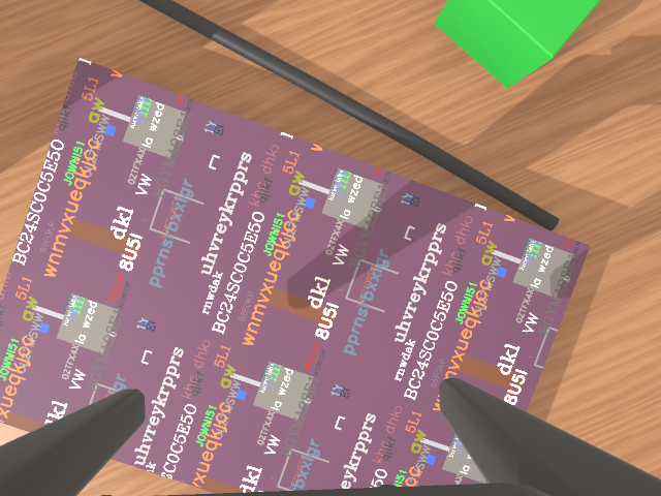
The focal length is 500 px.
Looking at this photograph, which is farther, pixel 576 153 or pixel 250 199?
pixel 576 153

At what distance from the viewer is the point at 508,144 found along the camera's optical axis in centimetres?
20.4

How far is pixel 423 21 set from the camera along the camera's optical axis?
200mm

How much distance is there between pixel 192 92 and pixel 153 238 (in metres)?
0.06

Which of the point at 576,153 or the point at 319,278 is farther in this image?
the point at 576,153

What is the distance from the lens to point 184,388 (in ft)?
0.61

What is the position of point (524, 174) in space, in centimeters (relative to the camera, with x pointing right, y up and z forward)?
(7.9, 3.0, 20.5)

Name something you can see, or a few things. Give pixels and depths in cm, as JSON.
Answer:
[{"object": "book", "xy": [264, 299], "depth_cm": 18.4}]

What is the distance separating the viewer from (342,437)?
0.19 meters

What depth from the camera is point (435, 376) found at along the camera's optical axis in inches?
7.39

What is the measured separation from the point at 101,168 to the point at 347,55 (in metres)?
0.10

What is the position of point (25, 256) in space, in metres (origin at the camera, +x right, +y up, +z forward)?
(-0.110, -0.003, 0.181)

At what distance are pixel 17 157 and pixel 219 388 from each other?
0.400ft

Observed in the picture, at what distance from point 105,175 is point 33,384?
82 mm

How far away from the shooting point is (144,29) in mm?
197

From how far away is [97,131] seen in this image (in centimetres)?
17.9

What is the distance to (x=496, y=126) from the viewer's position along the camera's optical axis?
20.4cm
